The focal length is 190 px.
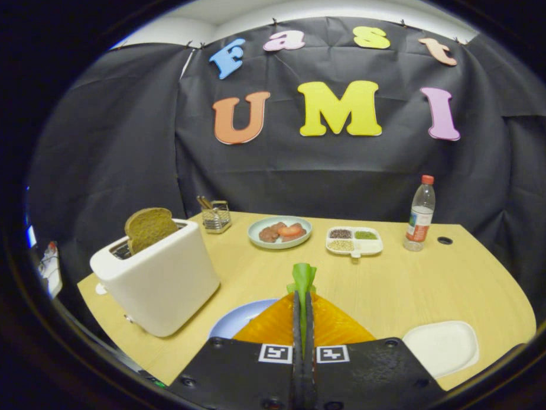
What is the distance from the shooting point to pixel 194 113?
0.907 metres

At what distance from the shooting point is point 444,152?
21.29 inches

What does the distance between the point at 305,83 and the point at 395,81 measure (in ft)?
1.375

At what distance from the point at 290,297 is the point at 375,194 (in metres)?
0.752

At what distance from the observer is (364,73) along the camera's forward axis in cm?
58.1

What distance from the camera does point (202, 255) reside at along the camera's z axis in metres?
0.326

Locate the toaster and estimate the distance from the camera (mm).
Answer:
[157,280], 225 mm

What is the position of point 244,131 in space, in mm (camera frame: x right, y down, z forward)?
(-153, -414, 871)

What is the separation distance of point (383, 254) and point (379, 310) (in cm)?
21.8

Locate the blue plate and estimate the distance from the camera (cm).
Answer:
(234, 321), 25.0 cm

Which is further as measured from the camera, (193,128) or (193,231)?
(193,128)

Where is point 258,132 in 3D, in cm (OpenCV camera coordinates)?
(-8.3, -39.3, 85.2)

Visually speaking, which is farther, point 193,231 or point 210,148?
point 210,148

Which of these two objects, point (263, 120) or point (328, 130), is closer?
point (328, 130)

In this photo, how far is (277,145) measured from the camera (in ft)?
2.742

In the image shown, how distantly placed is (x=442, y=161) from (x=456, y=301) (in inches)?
27.67

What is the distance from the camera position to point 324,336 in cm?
7.3

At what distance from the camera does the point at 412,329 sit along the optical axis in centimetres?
17.3

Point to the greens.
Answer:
[304, 275]

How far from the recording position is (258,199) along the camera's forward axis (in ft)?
3.074
